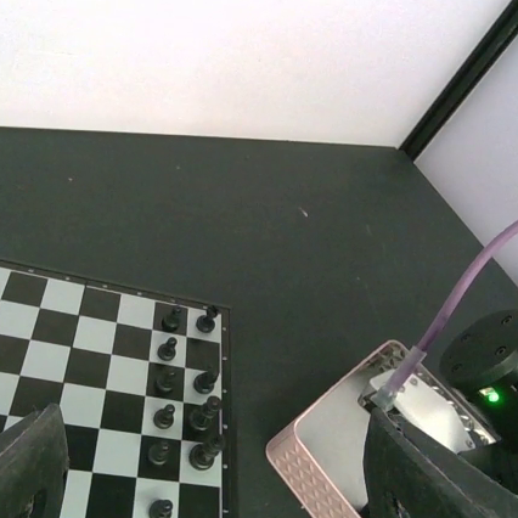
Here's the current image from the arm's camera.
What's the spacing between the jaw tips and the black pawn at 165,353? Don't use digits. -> thirty-one centimetres
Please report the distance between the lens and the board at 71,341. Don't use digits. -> thirty-nine centimetres
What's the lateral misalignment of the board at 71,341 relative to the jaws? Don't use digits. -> left twelve centimetres
